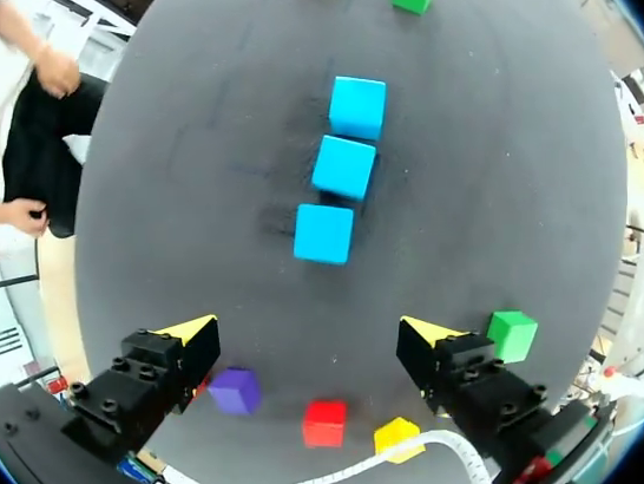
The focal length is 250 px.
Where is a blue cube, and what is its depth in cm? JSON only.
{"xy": [323, 227], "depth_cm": 13.6}
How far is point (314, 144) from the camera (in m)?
0.17
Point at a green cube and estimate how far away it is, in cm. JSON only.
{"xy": [506, 324], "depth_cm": 12.2}
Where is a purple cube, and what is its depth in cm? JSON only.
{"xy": [234, 388], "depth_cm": 15.8}
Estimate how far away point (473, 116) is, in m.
0.14
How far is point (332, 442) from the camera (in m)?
0.14
